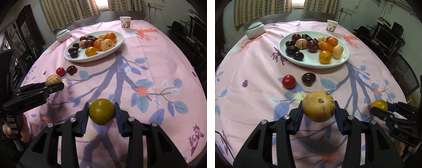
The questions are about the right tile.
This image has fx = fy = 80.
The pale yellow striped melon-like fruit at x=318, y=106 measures 1.7 inches across.
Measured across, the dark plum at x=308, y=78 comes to 1.2 inches.
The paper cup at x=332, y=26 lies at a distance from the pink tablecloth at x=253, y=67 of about 18.3 inches.
